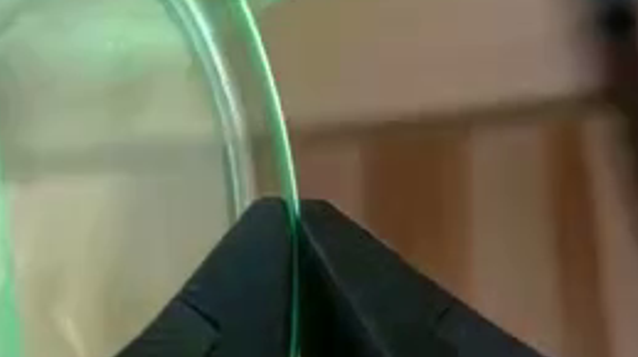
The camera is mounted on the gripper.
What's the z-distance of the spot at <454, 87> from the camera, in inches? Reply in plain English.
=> In camera coordinates, the spot at <454, 87> has a depth of 13.5 inches.
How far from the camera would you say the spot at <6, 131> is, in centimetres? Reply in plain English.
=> The z-distance from the camera to the spot at <6, 131> is 14.7 centimetres.
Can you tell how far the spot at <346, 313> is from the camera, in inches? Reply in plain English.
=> Measured from the camera, the spot at <346, 313> is 3.0 inches away.
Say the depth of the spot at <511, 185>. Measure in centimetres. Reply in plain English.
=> In this image, the depth of the spot at <511, 185> is roughly 32.0 centimetres.
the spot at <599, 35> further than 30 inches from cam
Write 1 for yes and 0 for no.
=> 0
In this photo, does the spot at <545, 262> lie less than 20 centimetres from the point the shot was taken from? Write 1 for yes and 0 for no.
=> 0
